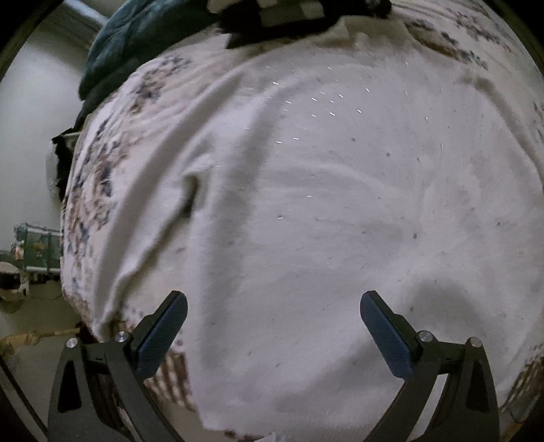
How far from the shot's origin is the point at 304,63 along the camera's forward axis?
0.685ft

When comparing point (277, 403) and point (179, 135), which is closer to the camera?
point (277, 403)

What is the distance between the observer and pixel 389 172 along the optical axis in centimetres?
16.3

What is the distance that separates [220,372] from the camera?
180 mm

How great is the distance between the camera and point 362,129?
176 millimetres

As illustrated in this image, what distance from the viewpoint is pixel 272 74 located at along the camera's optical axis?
219mm

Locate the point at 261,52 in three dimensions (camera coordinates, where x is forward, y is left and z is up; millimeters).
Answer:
(236, 17, 273)

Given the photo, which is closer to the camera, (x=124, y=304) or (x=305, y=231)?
(x=305, y=231)

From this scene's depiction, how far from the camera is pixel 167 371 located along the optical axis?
0.673ft

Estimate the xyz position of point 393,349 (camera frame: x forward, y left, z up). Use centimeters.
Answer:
(6.9, -5.3, -5.3)

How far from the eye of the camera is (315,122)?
0.633 feet

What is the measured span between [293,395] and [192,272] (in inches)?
6.49

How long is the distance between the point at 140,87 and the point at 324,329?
1.974 ft

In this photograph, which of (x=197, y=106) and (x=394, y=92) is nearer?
(x=394, y=92)

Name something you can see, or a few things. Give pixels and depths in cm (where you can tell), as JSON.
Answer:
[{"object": "dark teal blanket", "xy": [135, 44]}, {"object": "floral bedsheet", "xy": [95, 177]}, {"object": "white garment", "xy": [306, 203], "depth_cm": 18.4}]

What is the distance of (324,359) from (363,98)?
0.26 metres

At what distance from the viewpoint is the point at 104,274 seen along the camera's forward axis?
0.24 m

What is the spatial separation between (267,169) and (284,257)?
87 millimetres
